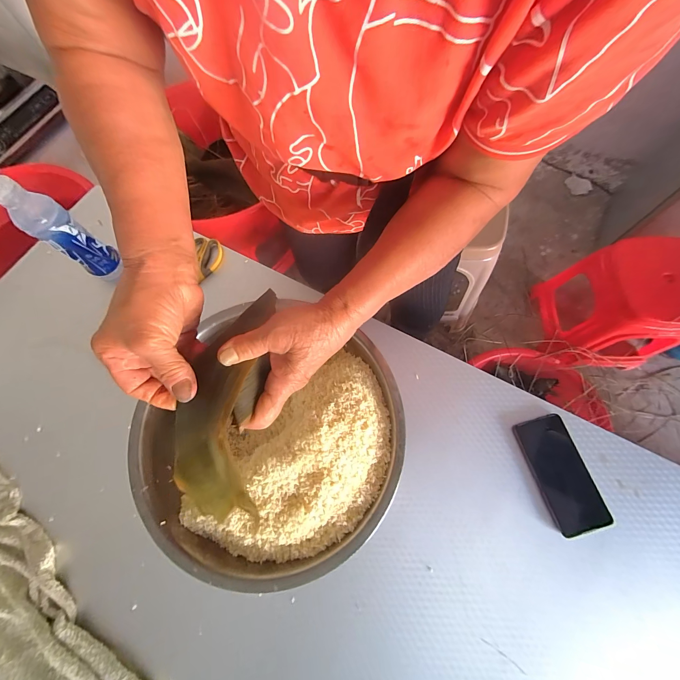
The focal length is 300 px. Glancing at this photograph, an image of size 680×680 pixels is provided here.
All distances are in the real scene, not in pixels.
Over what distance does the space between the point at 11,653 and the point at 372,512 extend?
0.555 meters

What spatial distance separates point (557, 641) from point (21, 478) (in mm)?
874

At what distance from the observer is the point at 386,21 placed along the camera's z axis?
151 millimetres

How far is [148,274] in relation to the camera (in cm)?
22.1

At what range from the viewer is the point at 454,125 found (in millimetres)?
215

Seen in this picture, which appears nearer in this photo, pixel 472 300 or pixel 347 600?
pixel 347 600

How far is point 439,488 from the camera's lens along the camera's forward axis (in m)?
0.479

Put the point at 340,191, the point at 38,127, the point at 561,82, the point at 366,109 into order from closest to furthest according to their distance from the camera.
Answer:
the point at 561,82 → the point at 366,109 → the point at 340,191 → the point at 38,127

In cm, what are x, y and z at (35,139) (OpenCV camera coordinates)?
(-93.3, -61.5, 91.9)

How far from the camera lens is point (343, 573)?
17.74 inches

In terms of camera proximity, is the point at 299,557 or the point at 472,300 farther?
the point at 472,300

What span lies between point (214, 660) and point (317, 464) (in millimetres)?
328

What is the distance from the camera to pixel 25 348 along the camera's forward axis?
1.934ft

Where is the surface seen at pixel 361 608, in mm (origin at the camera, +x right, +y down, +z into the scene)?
(31, 386, 432)

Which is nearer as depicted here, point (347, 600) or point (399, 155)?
point (399, 155)

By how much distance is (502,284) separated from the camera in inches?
45.05

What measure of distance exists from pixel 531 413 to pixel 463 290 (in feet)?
1.502

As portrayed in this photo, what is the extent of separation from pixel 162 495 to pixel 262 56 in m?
0.501

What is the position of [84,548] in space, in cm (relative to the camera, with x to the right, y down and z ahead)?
(-40.4, 32.9, 47.3)

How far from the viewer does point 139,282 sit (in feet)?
0.719

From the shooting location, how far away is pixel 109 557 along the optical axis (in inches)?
18.43

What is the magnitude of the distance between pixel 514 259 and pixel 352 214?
1.083m

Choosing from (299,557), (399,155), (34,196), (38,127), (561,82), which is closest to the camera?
(561,82)
